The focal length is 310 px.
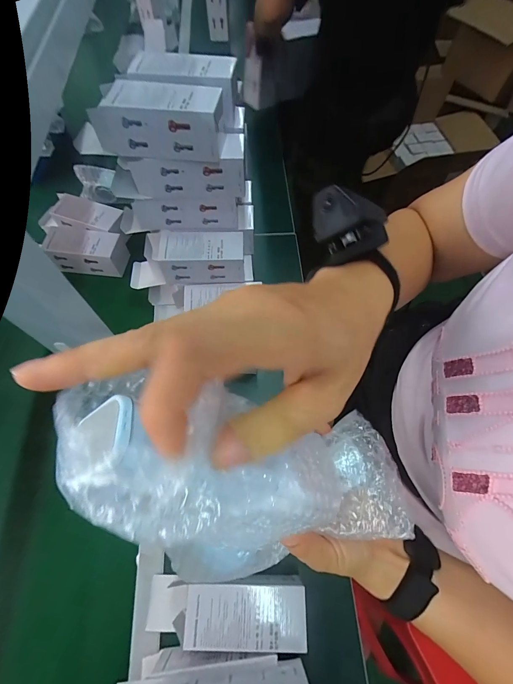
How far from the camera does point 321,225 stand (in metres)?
0.200

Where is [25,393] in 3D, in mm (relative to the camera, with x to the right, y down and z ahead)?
(-570, 128, 774)

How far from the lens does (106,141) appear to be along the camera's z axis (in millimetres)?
472

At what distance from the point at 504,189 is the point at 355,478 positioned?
239 millimetres

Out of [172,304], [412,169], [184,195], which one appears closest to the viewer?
[184,195]

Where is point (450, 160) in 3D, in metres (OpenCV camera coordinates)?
(0.787, -0.734, 1.275)

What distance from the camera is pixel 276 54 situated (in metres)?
0.705

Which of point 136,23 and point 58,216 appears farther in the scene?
point 136,23

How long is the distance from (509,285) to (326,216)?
126 millimetres

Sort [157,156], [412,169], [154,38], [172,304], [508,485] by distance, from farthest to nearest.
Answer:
1. [412,169]
2. [154,38]
3. [172,304]
4. [157,156]
5. [508,485]

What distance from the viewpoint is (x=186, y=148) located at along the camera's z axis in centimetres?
46.5

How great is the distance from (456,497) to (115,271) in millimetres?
724

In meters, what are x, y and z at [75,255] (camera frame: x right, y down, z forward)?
(-0.389, -0.186, 0.675)

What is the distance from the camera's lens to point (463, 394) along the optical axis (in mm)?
217

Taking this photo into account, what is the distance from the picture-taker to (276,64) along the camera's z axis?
29.52 inches

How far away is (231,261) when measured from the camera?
59.2 cm

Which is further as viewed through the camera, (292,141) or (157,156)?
(292,141)

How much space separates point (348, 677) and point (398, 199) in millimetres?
1559

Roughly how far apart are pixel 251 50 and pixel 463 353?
0.881 metres

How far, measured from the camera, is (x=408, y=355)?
405 mm

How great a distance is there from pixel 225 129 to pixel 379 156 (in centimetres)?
76.0

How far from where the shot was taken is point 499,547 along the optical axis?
181mm

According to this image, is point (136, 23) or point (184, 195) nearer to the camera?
point (184, 195)
